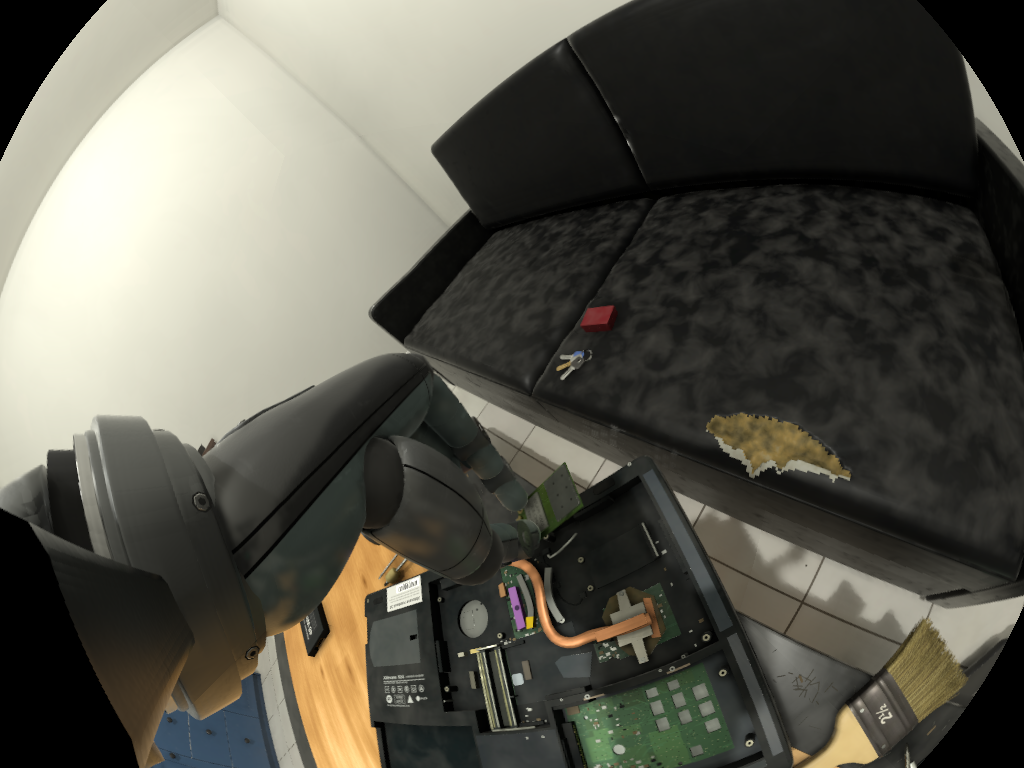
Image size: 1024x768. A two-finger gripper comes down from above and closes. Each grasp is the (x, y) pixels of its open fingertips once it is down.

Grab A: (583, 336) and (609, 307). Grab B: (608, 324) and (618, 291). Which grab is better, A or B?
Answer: A

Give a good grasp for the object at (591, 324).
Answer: [[578, 330], [621, 319]]

